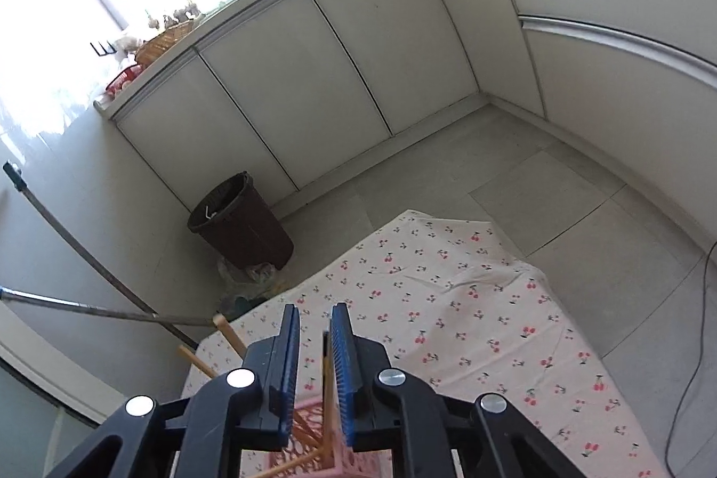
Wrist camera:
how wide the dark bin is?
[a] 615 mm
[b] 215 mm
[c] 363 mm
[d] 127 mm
b
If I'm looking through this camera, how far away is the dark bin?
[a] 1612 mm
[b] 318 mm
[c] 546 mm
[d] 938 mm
d
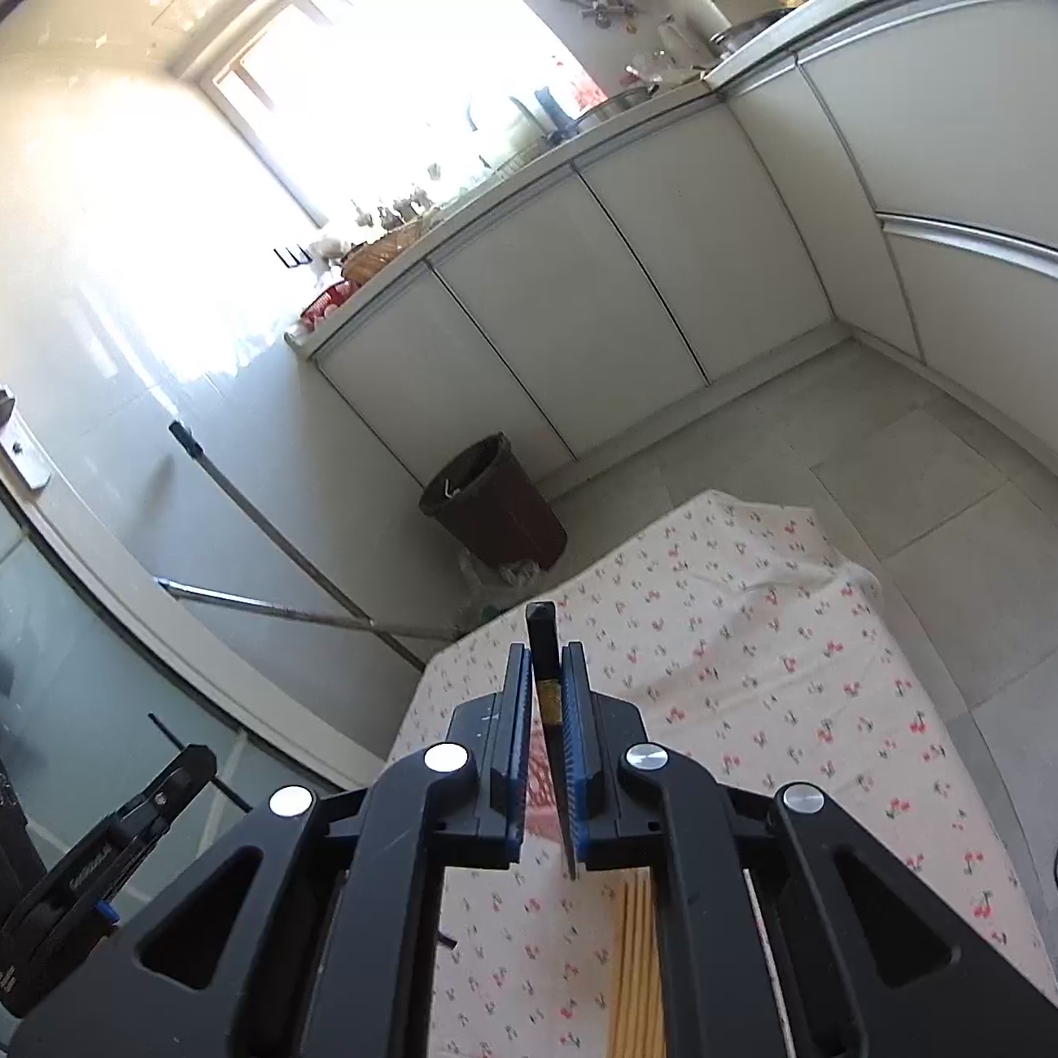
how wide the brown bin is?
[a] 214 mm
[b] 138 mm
a
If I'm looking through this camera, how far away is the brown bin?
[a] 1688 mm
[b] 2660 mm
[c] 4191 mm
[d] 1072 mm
d
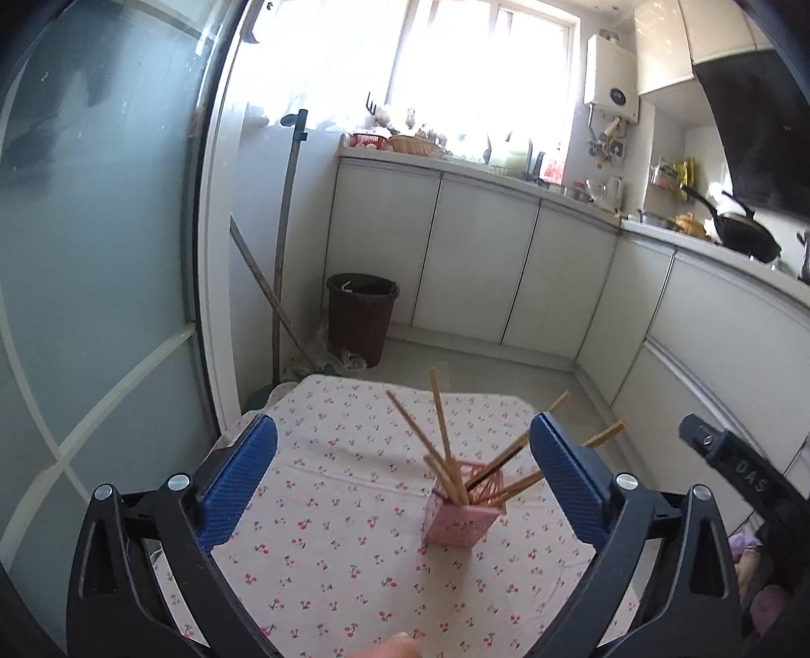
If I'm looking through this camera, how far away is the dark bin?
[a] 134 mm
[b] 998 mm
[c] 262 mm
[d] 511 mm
b
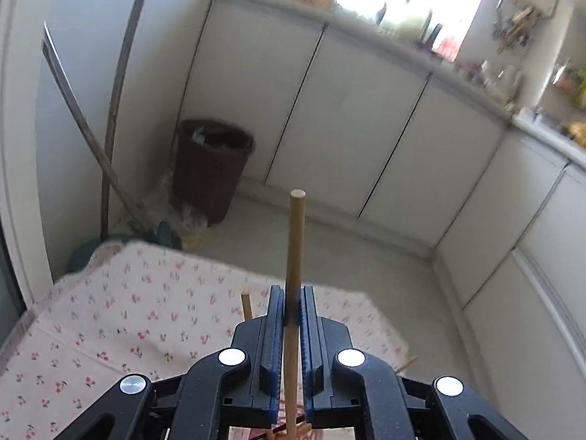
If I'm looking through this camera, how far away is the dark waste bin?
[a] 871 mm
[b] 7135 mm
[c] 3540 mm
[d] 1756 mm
a
